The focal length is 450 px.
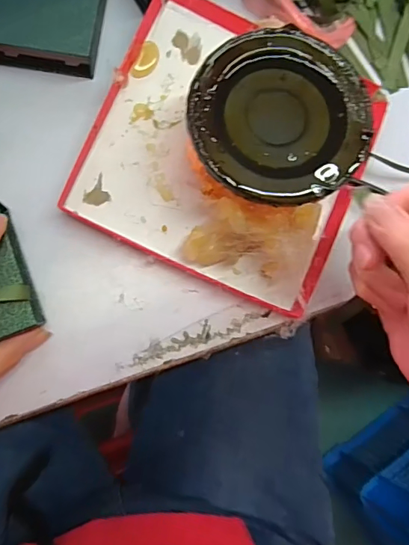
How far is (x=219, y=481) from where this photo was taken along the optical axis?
454 millimetres

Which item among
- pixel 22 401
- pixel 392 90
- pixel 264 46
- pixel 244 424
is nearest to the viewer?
pixel 264 46

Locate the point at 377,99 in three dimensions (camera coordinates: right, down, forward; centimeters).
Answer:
(14.0, -14.5, 38.4)

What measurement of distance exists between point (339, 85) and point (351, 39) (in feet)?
0.425

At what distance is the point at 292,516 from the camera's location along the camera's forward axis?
46.3 cm

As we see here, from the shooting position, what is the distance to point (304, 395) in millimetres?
477

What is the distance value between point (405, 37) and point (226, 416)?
1.237ft

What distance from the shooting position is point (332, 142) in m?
0.297

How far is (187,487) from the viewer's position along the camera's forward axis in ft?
1.484

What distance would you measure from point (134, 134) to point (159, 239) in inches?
3.35

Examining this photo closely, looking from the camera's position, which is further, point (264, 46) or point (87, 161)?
point (87, 161)

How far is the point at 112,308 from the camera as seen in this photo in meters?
0.337

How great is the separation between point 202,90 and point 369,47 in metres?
0.198

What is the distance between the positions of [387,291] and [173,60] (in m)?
0.228

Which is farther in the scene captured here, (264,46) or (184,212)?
(184,212)

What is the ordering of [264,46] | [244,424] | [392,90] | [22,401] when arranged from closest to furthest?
[264,46] → [22,401] → [392,90] → [244,424]

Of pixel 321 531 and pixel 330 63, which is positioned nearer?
pixel 330 63

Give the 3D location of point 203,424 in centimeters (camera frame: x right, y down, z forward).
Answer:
(-0.6, 14.1, 46.9)

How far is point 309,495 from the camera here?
18.63 inches

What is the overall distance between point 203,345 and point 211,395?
14.2cm

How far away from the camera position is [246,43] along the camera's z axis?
0.284 metres

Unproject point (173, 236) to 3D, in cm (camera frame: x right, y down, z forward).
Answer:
(-2.5, -2.9, 34.5)

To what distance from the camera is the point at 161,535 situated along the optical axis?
0.404 m
